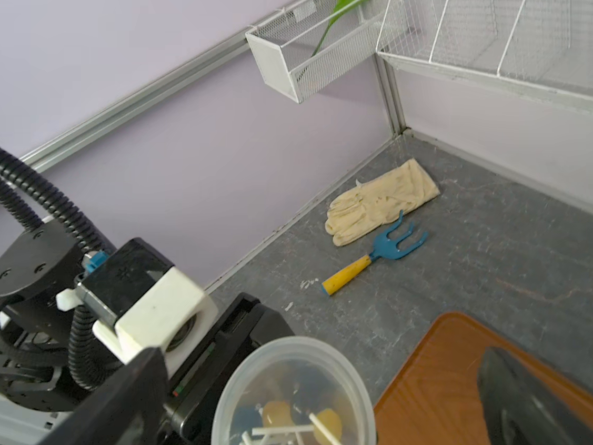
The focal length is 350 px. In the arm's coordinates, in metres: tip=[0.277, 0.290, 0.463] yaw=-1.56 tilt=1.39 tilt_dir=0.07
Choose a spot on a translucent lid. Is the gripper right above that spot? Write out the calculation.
Translucent lid: pixel (259, 400)
Spot straight below the gripper: (366, 435)
Error right in the image ≈ -0.037 m
Error up in the image ≈ 0.011 m
Image right, in the arm's axes = (cos(yaw), sin(yaw)) = (cos(-1.56), sin(-1.56)) = (0.011, -1.000)
Image up, in the arm's axes = (-sin(yaw), cos(yaw)) = (1.000, 0.011)
Move = error right * image right + error up * image up = -0.037 * (0.011, -1.000) + 0.011 * (1.000, 0.011) = (0.011, 0.037) m
New position = tip + move = (0.277, 0.290) + (0.011, 0.037) = (0.288, 0.327) m
Length of the move = sqrt(0.011^2 + 0.037^2) = 0.039 m
Lined up (within 0.02 m)? 0.039 >= 0.02, so no
